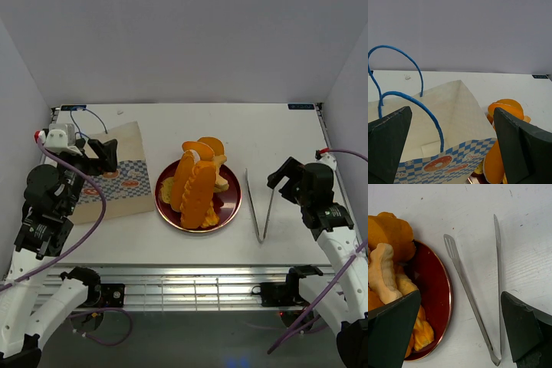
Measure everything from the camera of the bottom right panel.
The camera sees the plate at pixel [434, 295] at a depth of 0.359 m.
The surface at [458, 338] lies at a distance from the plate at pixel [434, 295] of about 0.113 m.
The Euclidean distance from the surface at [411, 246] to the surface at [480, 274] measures 0.178 m.
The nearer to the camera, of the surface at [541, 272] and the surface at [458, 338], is the surface at [541, 272].
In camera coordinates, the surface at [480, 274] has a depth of 0.310 m.
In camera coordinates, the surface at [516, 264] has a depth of 0.277 m.
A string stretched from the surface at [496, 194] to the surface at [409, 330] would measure 0.298 m.
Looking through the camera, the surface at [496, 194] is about 0.302 m away.
